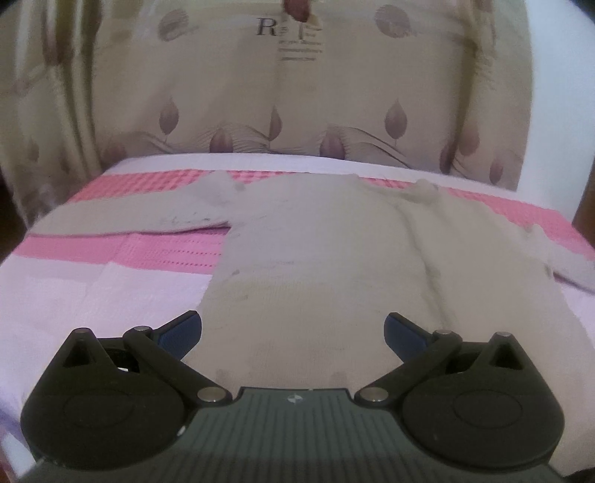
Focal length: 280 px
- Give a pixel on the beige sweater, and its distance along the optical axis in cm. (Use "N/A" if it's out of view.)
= (319, 260), 27.8 centimetres
